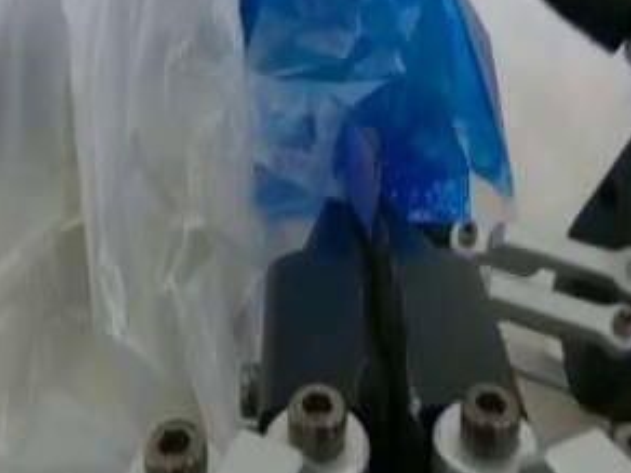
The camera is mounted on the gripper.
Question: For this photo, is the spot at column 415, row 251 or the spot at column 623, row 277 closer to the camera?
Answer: the spot at column 415, row 251

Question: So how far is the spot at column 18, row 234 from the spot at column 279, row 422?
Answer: 21.1 centimeters

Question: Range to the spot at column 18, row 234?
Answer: 27.1 centimeters

